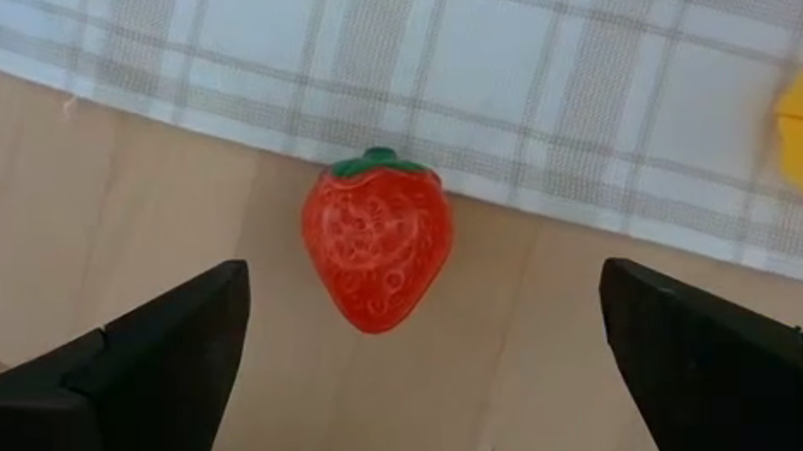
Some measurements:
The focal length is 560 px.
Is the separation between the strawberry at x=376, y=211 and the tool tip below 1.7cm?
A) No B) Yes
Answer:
A
